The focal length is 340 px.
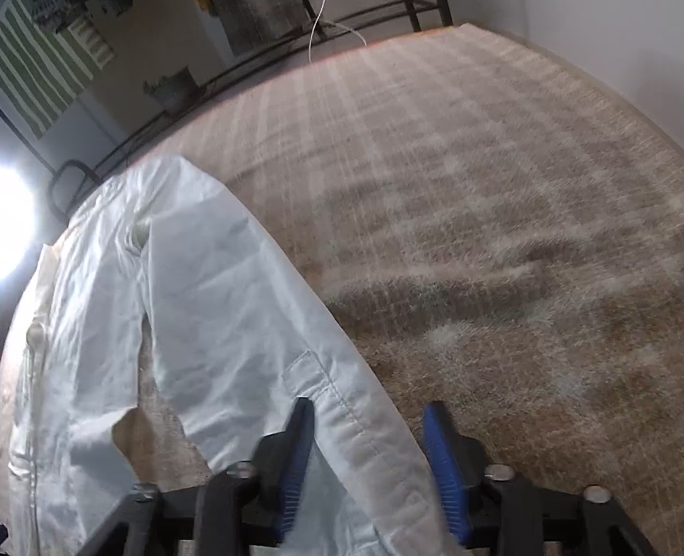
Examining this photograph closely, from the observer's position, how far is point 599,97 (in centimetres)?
21.2

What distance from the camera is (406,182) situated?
217mm

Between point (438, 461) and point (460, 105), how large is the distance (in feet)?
0.891

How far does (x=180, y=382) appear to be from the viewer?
18.3 cm

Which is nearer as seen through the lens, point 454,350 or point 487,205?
point 454,350

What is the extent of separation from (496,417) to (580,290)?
0.250ft

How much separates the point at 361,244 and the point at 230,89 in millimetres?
1009

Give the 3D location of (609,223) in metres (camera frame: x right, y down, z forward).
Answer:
(0.150, -0.036, 0.150)

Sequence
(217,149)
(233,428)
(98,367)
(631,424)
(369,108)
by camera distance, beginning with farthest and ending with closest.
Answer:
(217,149) → (369,108) → (98,367) → (233,428) → (631,424)

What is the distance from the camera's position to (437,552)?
0.282 ft

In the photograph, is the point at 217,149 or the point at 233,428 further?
the point at 217,149

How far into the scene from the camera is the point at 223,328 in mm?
189

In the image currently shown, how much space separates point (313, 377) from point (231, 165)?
0.253m

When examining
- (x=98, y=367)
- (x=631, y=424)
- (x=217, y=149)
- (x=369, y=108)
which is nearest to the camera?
(x=631, y=424)

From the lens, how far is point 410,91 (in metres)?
0.291

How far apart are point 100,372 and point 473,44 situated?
526 mm

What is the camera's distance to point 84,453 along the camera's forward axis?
0.176m

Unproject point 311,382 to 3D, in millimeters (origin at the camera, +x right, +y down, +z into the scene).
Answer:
(-14, 46, 147)

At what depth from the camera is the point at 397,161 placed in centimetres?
23.2

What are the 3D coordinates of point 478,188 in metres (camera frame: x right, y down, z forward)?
(0.083, -0.057, 0.194)

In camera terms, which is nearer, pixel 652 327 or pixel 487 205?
pixel 652 327

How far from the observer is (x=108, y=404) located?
20.5 centimetres

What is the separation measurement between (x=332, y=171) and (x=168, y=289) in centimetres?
14.6
